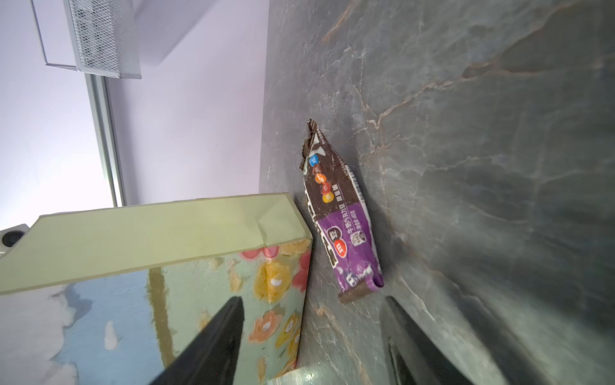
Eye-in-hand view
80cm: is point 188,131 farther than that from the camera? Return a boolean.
False
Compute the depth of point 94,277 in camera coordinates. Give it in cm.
Approx. 16.6cm
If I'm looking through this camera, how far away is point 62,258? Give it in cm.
Approx. 17.9cm
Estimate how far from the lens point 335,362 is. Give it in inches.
Approx. 7.5in
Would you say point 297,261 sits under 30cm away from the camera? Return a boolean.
True
